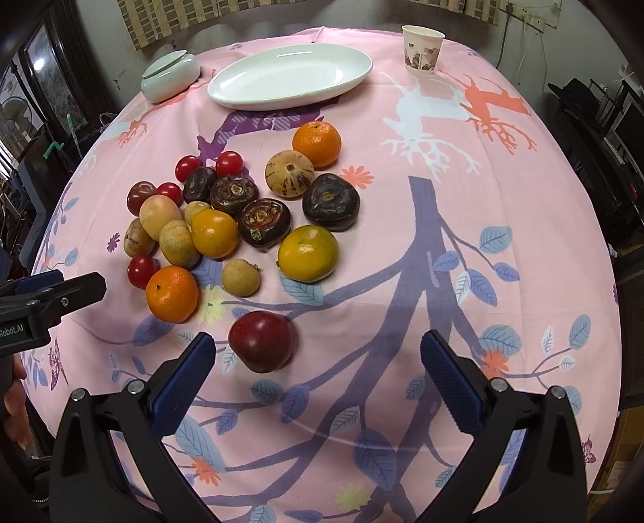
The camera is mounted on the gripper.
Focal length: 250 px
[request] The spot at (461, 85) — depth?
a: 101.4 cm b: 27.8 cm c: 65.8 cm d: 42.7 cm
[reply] b
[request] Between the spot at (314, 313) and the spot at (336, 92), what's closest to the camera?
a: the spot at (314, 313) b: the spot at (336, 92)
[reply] a
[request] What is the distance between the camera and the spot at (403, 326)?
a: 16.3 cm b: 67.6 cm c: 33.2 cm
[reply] a
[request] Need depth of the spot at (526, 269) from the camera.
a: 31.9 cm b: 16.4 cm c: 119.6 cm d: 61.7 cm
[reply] b
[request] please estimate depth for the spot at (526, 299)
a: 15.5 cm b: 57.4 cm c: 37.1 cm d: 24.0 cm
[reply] a
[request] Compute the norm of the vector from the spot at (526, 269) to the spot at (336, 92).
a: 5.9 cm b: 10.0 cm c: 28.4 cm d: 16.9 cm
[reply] c
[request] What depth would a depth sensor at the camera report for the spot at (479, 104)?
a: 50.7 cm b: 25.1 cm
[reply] b
